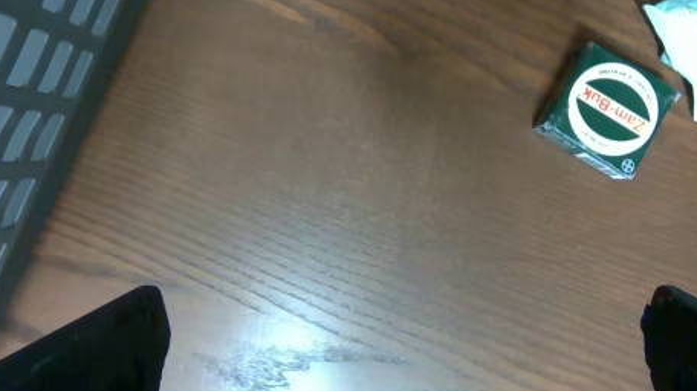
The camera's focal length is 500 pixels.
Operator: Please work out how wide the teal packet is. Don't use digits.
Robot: six centimetres
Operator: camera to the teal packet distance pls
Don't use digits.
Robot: thirty centimetres
